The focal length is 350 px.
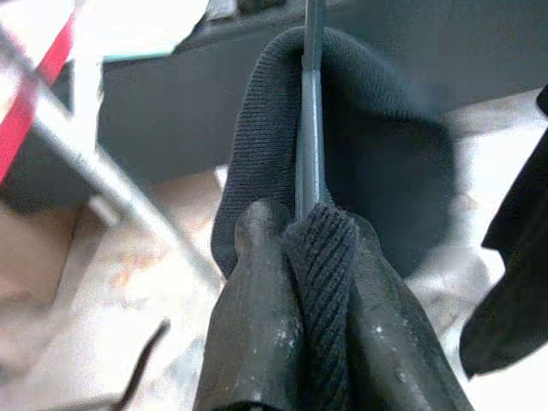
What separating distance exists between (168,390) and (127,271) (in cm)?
37.8

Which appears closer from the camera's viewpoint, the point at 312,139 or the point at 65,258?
the point at 312,139

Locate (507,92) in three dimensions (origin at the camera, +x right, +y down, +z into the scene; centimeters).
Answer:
(59.5, -29.3, 88.1)

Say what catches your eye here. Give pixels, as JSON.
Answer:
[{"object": "ribbed black knit garment", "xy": [342, 154]}, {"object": "thin dull-grey hanger wire", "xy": [310, 110]}]

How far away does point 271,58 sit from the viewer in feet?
0.352

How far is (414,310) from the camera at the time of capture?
0.195 ft

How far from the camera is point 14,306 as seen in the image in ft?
3.145

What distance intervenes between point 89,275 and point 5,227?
0.245m

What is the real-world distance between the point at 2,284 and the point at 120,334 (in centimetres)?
31.8

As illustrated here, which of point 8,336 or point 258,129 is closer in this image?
point 258,129

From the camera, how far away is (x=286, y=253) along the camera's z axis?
67 millimetres

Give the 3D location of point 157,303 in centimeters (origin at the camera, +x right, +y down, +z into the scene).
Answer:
(-31.4, 25.8, 91.0)

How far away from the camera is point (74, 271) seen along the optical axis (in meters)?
1.022

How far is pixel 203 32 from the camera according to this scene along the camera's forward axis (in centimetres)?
65.8

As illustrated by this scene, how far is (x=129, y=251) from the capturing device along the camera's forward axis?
41.25 inches

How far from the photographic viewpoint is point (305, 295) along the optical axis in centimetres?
5.8

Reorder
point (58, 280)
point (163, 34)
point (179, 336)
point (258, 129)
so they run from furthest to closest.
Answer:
1. point (58, 280)
2. point (179, 336)
3. point (163, 34)
4. point (258, 129)

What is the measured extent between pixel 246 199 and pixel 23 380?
1005 millimetres
